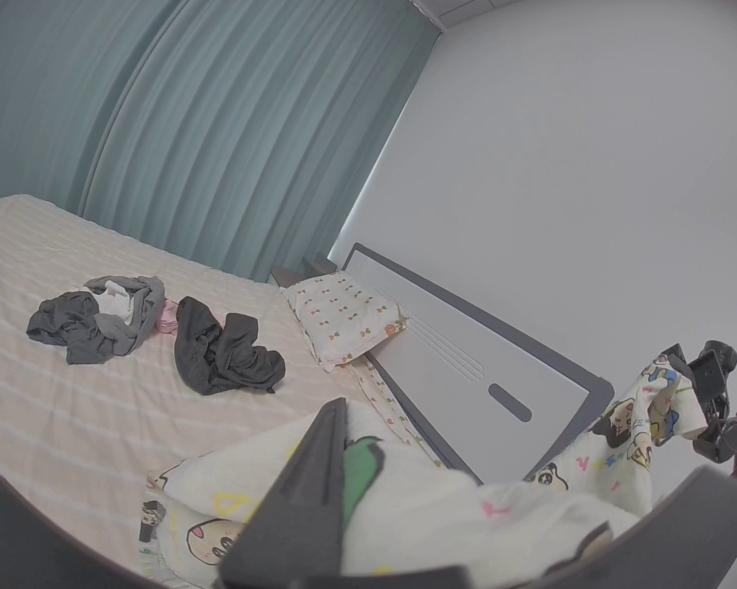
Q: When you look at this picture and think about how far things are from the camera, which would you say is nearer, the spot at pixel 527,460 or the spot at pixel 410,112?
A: The spot at pixel 527,460
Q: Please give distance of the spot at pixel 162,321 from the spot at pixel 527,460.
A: 1.08m
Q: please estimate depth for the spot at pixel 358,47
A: 1.31m
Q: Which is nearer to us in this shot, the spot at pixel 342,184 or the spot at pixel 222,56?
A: The spot at pixel 222,56
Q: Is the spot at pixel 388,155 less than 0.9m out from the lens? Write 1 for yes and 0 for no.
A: 0
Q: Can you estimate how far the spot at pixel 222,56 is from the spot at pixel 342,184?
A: 1.18m
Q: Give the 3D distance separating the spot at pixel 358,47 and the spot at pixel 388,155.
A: 0.83m
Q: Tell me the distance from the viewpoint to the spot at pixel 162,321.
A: 0.60m
